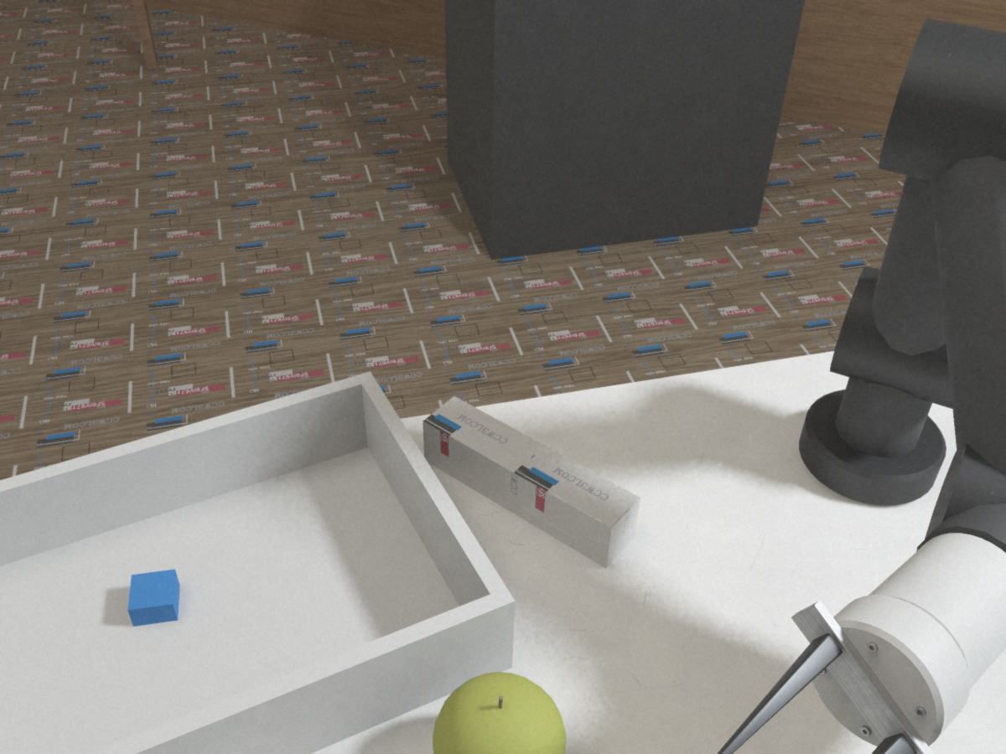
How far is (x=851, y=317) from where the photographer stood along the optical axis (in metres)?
0.77

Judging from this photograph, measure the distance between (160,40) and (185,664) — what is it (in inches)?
144.32

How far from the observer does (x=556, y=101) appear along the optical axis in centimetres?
251.0

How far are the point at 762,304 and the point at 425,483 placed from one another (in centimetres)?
204.4

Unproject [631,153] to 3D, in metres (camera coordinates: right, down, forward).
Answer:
(0.337, -0.585, 2.660)

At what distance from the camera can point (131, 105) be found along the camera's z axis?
11.299ft

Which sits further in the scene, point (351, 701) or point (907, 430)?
point (907, 430)

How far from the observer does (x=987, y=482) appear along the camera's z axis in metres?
0.56

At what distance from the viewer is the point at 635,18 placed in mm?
2423

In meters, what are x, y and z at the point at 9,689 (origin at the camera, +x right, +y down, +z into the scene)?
(-0.334, 0.212, 0.688)

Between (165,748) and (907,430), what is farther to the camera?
(907,430)

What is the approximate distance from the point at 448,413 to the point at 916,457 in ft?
1.26

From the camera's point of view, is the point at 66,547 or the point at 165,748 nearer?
the point at 165,748

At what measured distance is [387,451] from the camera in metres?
0.81

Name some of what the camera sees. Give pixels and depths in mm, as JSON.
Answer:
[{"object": "block", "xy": [153, 597], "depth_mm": 725}]

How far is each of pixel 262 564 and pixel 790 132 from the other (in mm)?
3007

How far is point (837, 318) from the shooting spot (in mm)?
2593

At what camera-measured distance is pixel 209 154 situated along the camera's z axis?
3.19m
